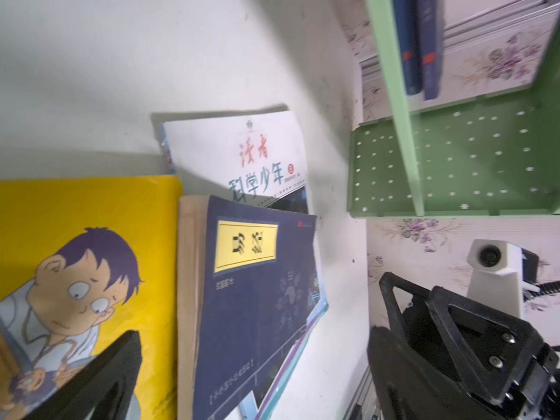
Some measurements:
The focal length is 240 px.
| depth of the point at 437,300 | 8.0 inches |
| the point at 54,299 camera depth | 3.4 inches |
| farther one between the point at 367,62 and the point at 345,101 | the point at 367,62 |
| the point at 49,211 z-depth | 3.4 inches |
